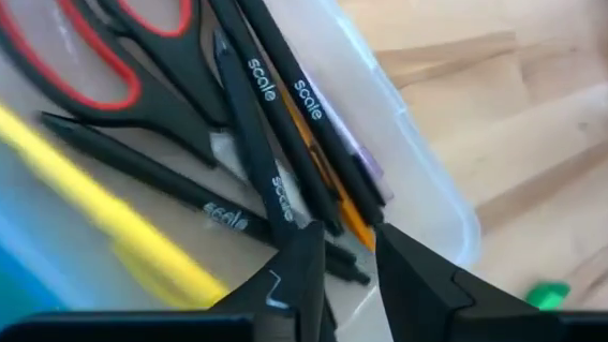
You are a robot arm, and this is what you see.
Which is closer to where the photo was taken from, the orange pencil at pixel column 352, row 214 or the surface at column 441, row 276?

It looks like the surface at column 441, row 276 is nearer.

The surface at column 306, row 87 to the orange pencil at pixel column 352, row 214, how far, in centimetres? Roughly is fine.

Close to 6 cm.

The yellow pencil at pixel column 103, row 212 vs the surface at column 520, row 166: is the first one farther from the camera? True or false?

false

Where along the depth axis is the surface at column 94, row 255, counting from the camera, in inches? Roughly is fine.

It's roughly 5 in from the lens.

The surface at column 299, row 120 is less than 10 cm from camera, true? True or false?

false

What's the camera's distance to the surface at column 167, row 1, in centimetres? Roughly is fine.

The surface at column 167, row 1 sits about 14 cm away.

